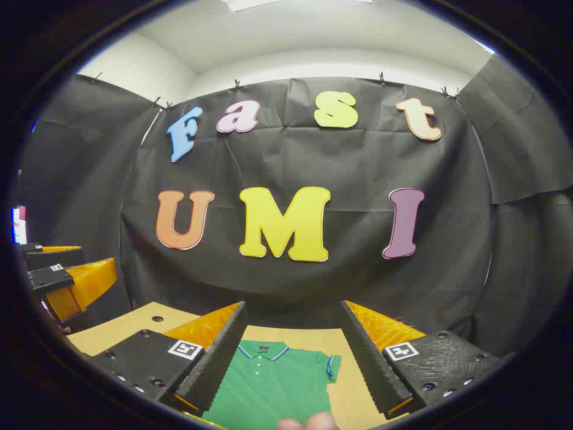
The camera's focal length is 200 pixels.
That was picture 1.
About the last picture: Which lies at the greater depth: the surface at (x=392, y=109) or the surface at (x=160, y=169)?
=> The surface at (x=160, y=169).
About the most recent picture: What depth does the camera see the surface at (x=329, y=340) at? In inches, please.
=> 23.1 inches.
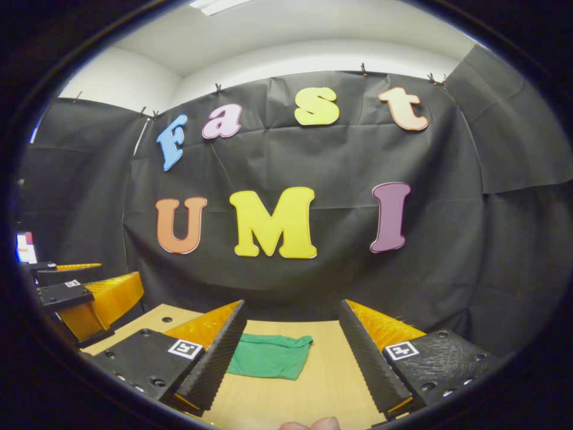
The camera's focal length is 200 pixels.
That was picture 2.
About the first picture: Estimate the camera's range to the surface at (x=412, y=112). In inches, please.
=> 26.5 inches.
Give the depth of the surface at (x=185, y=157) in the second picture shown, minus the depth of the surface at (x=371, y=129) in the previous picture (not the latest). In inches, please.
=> 6.5 inches.
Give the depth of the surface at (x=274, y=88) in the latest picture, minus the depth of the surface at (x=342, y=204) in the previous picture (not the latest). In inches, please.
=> 4.3 inches.
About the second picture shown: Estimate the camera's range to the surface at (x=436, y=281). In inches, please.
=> 23.9 inches.
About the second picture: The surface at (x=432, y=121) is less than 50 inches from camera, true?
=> Yes.
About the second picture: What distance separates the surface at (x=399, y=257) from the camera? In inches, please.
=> 26.7 inches.
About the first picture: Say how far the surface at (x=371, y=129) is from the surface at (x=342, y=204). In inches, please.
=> 17.4 inches.
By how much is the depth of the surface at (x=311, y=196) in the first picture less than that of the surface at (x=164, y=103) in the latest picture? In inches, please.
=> 14.1 inches.
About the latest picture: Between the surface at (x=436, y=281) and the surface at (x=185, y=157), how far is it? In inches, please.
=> 56.7 inches.
